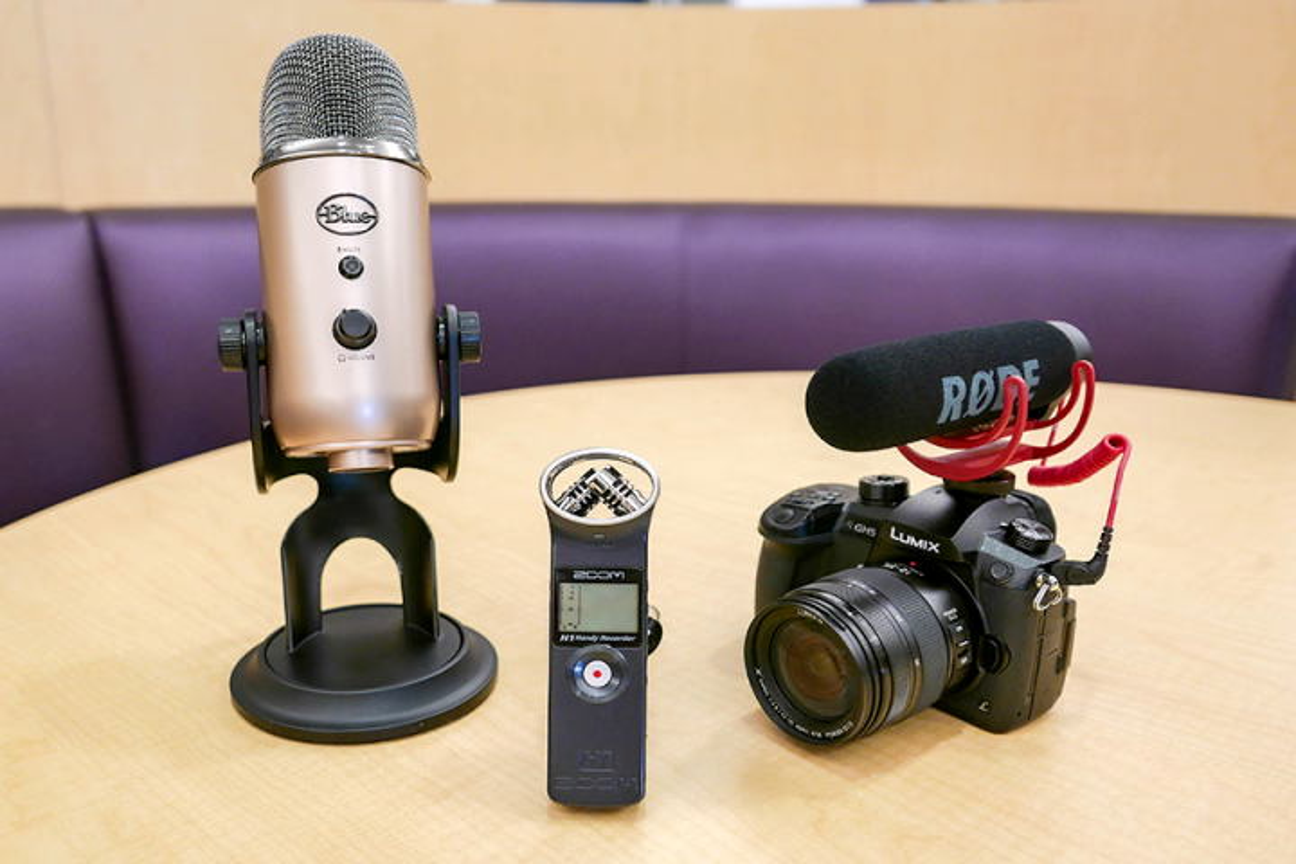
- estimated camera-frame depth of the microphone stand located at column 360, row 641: 657 mm
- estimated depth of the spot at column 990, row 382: 602 mm
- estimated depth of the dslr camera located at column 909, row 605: 607 mm
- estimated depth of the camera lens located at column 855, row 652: 582 mm
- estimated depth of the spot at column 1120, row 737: 623 mm
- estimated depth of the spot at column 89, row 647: 692 mm
